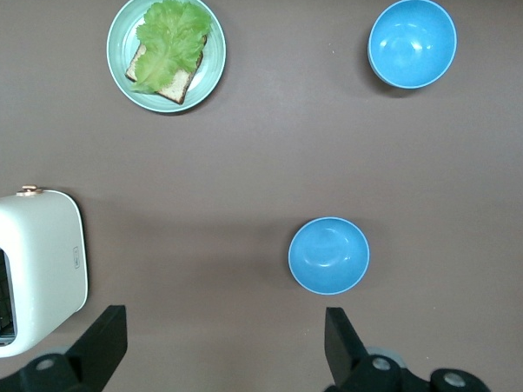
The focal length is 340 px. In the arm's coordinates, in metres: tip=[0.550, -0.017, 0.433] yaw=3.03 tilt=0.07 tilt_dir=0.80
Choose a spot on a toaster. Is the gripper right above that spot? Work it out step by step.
Toaster: at (26, 250)
Where the gripper would land: (253, 186)
Gap right in the picture ≈ -0.316 m
Gap up in the picture ≈ -0.066 m
Picture right, in the arm's axes = (cos(yaw), sin(yaw)) = (cos(3.03), sin(3.03)) = (-0.994, 0.111)
Picture up, in the arm's axes = (-sin(yaw), cos(yaw)) = (-0.111, -0.994)
Move = gap right * picture right + gap up * picture up = -0.316 * (-0.994, 0.111) + (-0.066) * (-0.111, -0.994) = (0.321, 0.031) m
New position = tip + move = (0.550, -0.017) + (0.321, 0.031) = (0.871, 0.014) m
Length of the move = sqrt(0.321^2 + 0.031^2) = 0.322 m
Lined up (within 0.02 m)? 0.322 >= 0.02, so no
